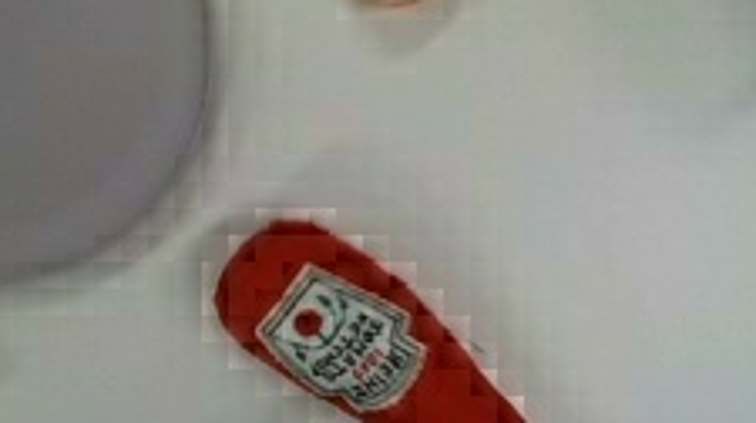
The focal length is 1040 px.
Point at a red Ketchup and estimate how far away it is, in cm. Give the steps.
Position in the image: (324, 317)
Endpoints: (364, 420), (433, 317)
Span in the image = √((433 − 364)² + (420 − 317)²) = 124 px
True span ≈ 5.9 cm
Depth = focal length × true span / span in the image = 1040 × 5.9 / 124 = 49.5 cm
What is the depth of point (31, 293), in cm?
51.5
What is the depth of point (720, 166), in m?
0.53
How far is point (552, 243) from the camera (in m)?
0.53
